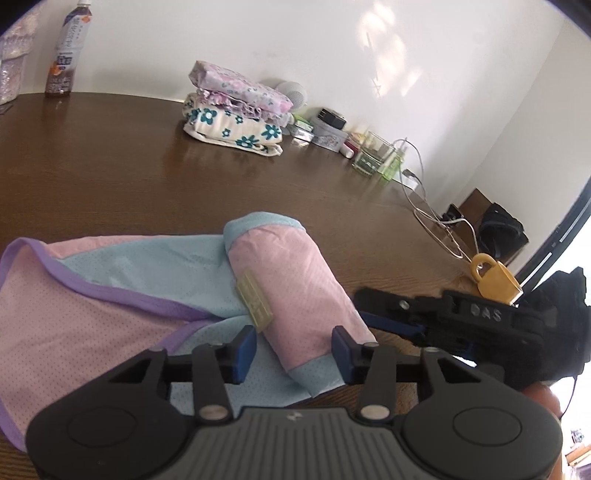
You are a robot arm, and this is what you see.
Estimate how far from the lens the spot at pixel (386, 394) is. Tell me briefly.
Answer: The spot at pixel (386, 394) lies at roughly 6.8 cm from the camera.
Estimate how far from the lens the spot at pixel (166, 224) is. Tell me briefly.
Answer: The spot at pixel (166, 224) lies at roughly 22.2 cm from the camera.
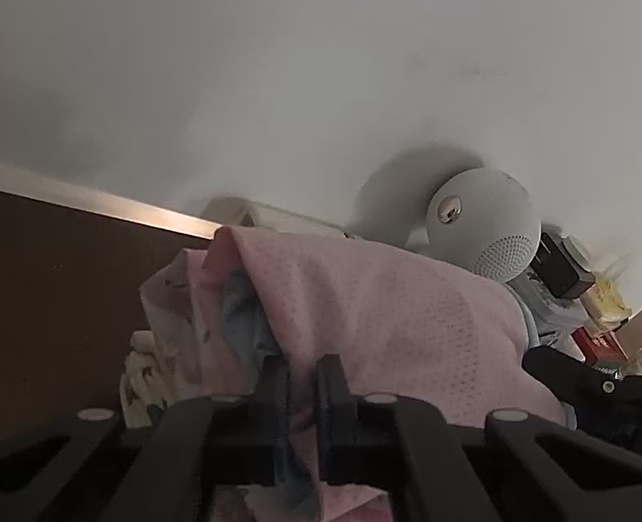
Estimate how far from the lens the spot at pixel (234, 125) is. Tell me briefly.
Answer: The spot at pixel (234, 125) lies at roughly 33.0 cm from the camera.
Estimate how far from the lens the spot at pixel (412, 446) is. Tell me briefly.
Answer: The spot at pixel (412, 446) lies at roughly 8.8 cm from the camera.
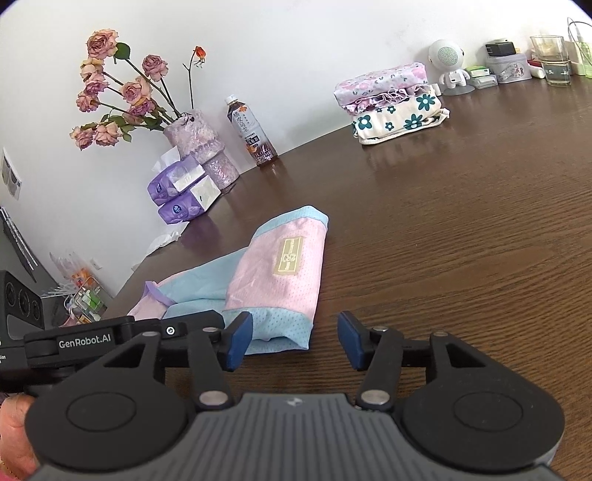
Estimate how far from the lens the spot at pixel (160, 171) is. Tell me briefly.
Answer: The spot at pixel (160, 171) lies at roughly 65.1 cm from the camera.
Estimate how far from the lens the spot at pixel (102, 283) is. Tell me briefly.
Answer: The spot at pixel (102, 283) lies at roughly 153.2 cm from the camera.
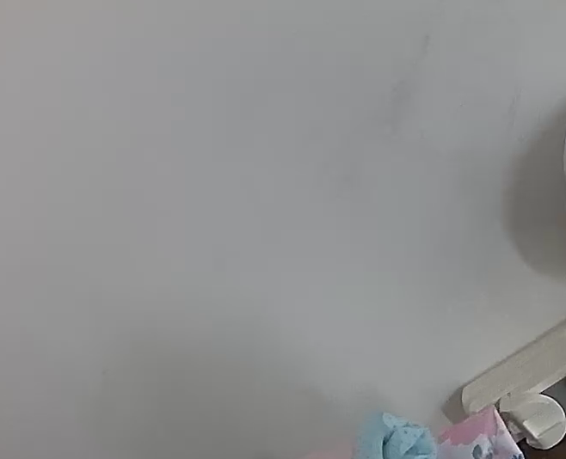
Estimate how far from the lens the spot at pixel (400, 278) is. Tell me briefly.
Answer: The spot at pixel (400, 278) lies at roughly 32.8 cm from the camera.
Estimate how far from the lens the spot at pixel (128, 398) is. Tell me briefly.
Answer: The spot at pixel (128, 398) lies at roughly 39.8 cm from the camera.
